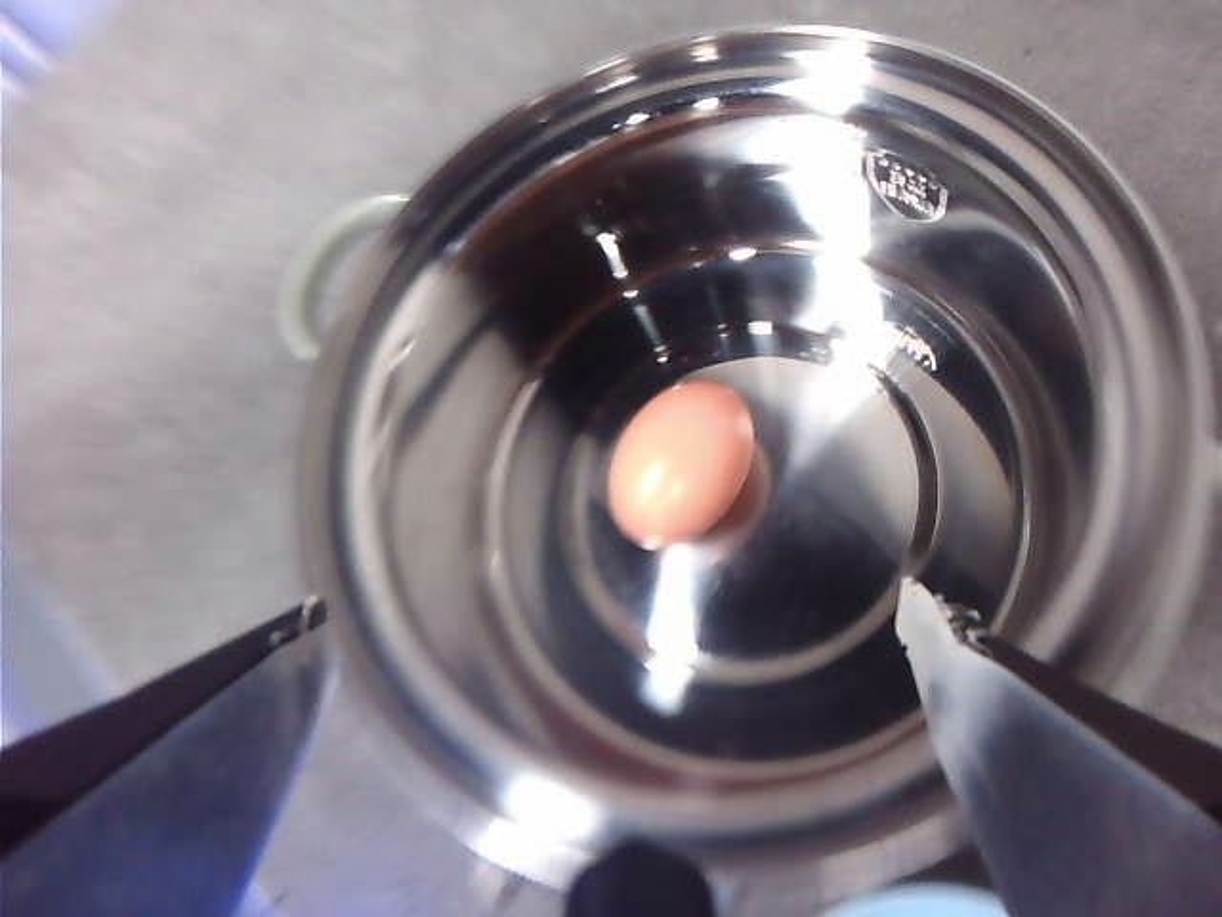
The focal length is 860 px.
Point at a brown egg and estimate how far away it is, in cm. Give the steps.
Location: (680, 459)
Edges: (640, 544), (719, 385)
Size in the image = √((719 − 640)² + (544 − 385)²) = 178 px
Actual size ≈ 5.8 cm
Depth = focal length × actual size ÷ size in the image = 860 × 5.8 ÷ 178 = 28.0 cm
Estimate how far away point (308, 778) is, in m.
0.36
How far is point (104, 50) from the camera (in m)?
0.59
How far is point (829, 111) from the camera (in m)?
0.25
